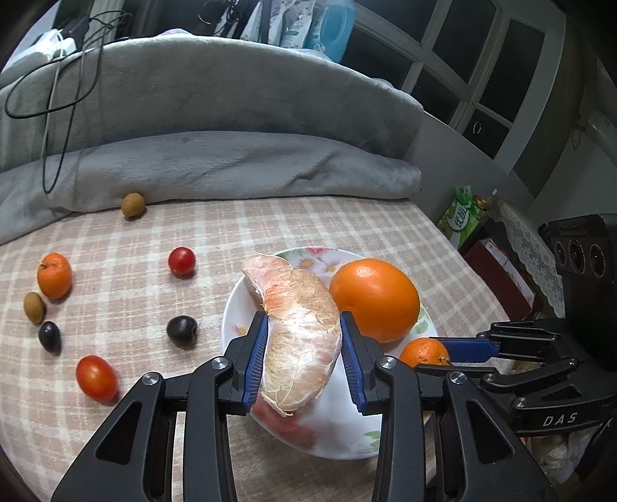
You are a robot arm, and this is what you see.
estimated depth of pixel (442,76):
103.4 centimeters
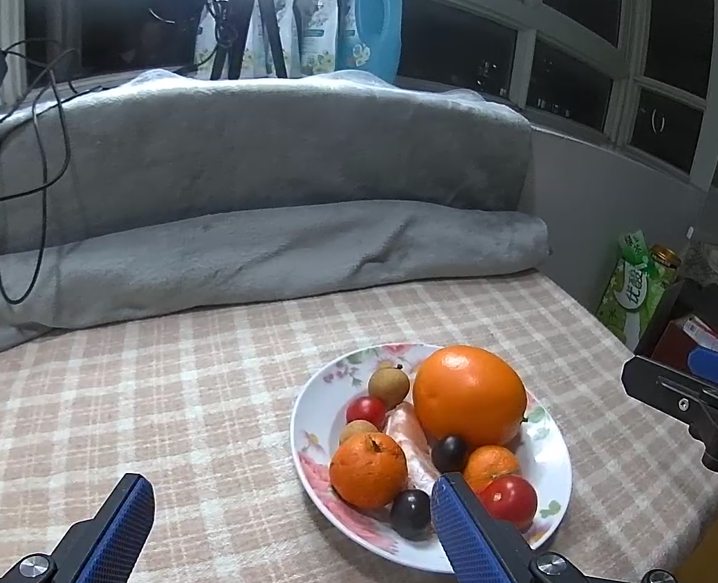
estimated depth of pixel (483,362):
25.2 centimeters
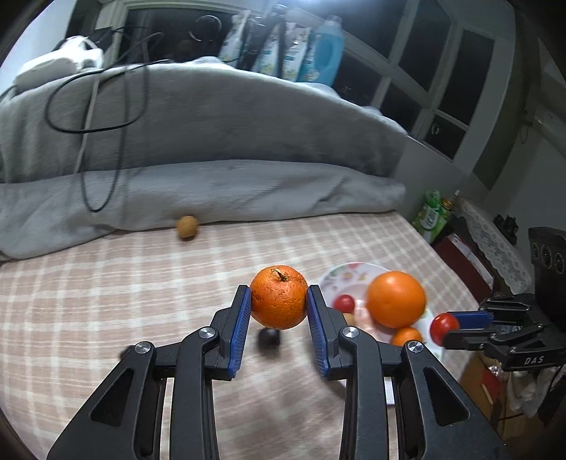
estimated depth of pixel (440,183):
68.6 centimeters
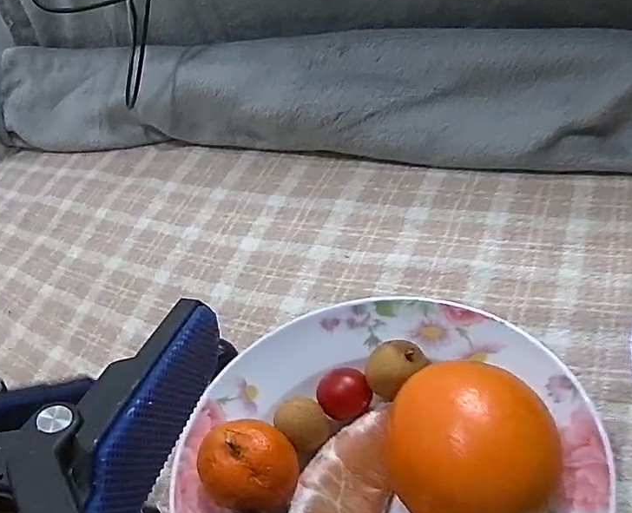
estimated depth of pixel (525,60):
29.2 centimeters
